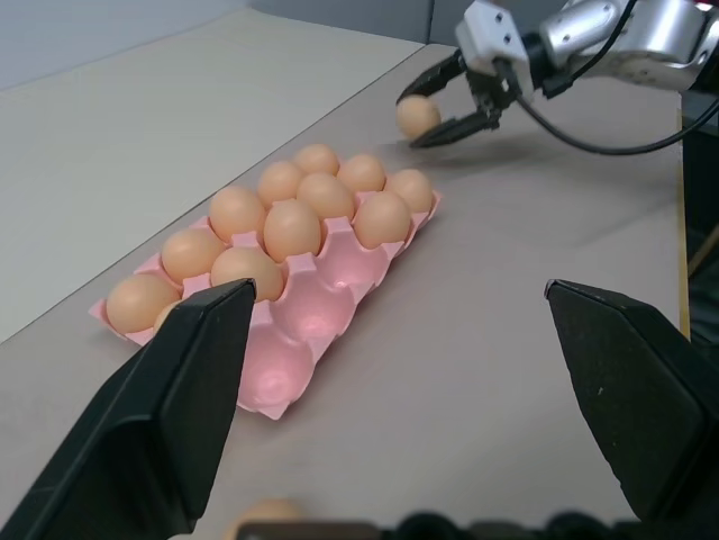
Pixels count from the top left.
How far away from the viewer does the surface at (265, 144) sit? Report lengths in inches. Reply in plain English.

The surface at (265, 144) lies at roughly 18.1in from the camera.

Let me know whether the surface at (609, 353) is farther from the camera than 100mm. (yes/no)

no

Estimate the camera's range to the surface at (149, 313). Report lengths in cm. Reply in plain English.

The surface at (149, 313) appears at a camera distance of 24.1cm.

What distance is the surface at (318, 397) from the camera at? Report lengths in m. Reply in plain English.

The surface at (318, 397) sits 0.243m from the camera.

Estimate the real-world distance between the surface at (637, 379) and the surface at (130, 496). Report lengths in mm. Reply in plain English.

Measured in 3D, the distance from the surface at (637, 379) to the surface at (130, 496) is 80mm.

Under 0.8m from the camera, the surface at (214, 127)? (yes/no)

yes

